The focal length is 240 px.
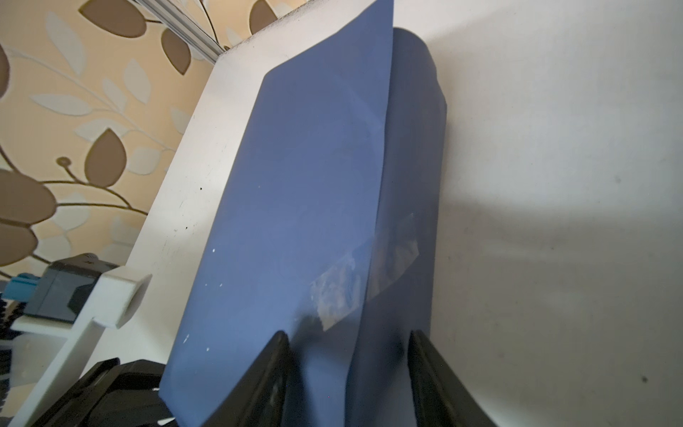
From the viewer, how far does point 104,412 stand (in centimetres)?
15.6

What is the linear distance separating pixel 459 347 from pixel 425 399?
8.0 cm

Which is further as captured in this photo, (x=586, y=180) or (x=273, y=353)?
(x=586, y=180)

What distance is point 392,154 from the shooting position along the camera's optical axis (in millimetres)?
105

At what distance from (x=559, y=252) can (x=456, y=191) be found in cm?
5.8

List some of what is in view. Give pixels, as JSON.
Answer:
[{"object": "clear tape strip", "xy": [359, 283]}]

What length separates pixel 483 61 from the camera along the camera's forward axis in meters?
0.172

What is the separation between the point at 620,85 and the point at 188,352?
0.265m

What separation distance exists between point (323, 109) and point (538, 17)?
0.514 feet

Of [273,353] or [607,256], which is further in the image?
[607,256]

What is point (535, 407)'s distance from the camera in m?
0.105

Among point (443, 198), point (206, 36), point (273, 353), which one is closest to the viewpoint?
point (273, 353)

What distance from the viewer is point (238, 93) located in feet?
1.383

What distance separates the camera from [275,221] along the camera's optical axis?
128 mm

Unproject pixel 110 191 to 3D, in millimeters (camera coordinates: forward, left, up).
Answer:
(488, 490, 30)

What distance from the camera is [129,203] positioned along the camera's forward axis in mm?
513

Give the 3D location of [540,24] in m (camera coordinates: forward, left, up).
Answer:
(0.157, -0.126, 0.113)

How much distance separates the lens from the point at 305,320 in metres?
0.095
